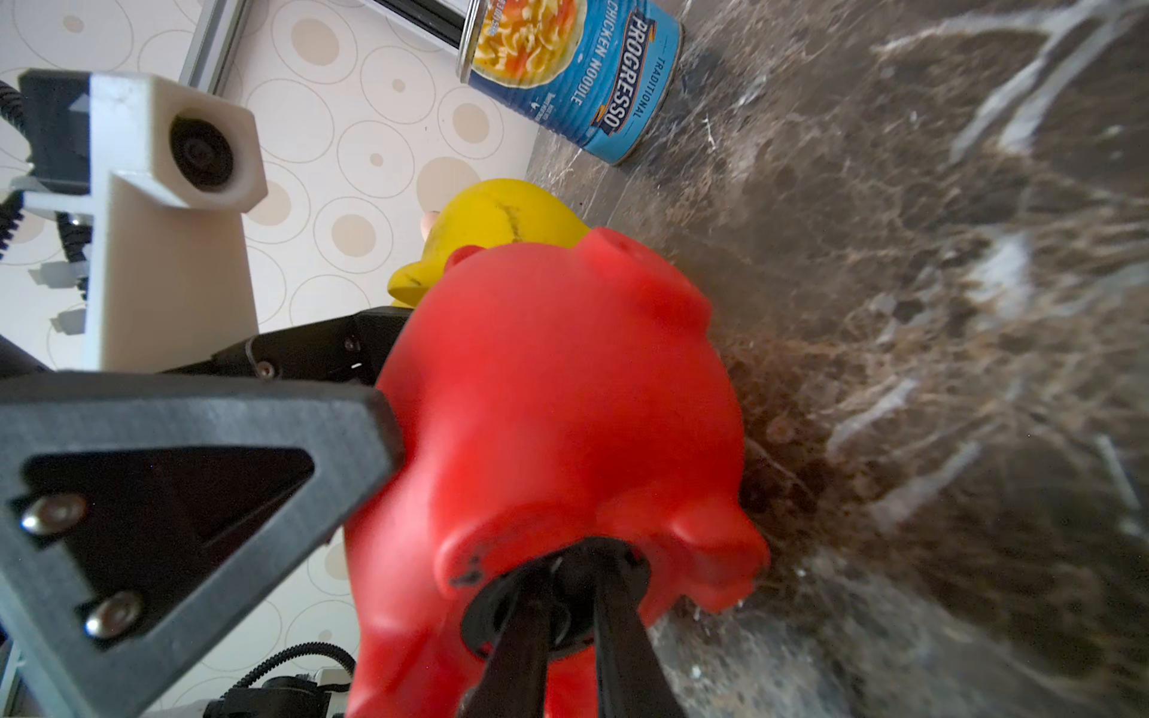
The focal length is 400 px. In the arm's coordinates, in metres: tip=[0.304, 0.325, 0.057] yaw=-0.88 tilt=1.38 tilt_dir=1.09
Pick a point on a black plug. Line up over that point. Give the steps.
Black plug: at (563, 612)
Spot straight below the gripper: (574, 586)
Error right in the picture: about 0.002 m
Error up in the picture: about -0.005 m
Picture right, in the arm's axes = (cos(yaw), sin(yaw)) = (cos(-0.88), sin(-0.88)) = (0.637, -0.771)
Picture up, in the arm's axes = (-sin(yaw), cos(yaw)) = (0.771, 0.637)
Move = error right * picture right + error up * picture up = 0.002 * (0.637, -0.771) + (-0.005) * (0.771, 0.637) = (-0.003, -0.005) m
Goal = tip + move = (0.304, 0.325) + (-0.003, -0.005) = (0.301, 0.320) m
Distance to move = sqrt((-0.003)^2 + (-0.005)^2) = 0.006 m
Lined up already (within 0.02 m)? 0.006 < 0.02, so yes
